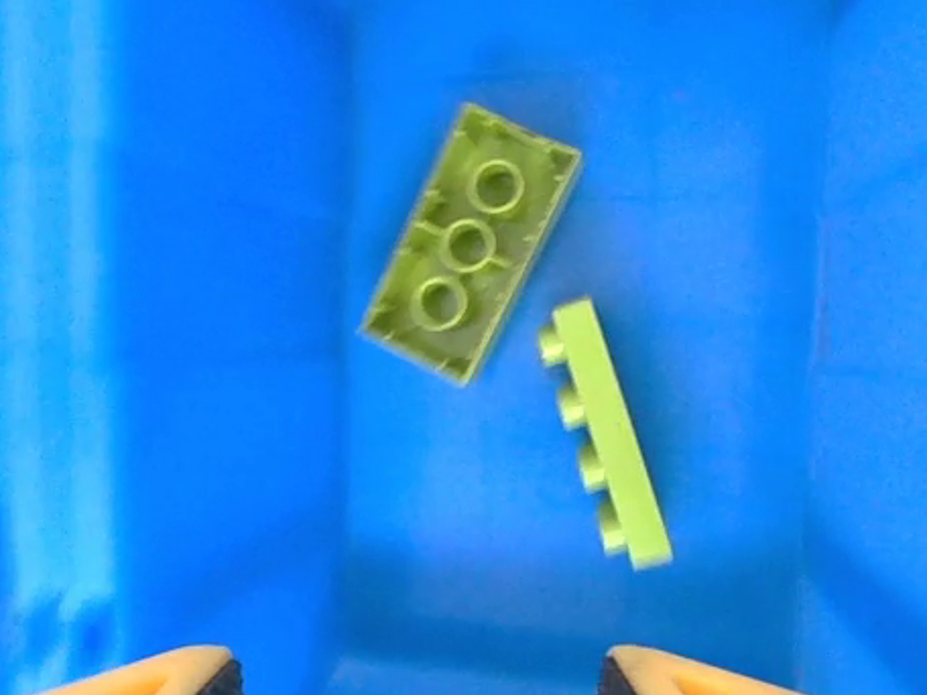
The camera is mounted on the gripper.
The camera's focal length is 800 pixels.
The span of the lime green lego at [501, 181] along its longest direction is 0.06 m.
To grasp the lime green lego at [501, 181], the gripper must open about 0.03 m.
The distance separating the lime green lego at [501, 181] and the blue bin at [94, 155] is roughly 0.10 m.
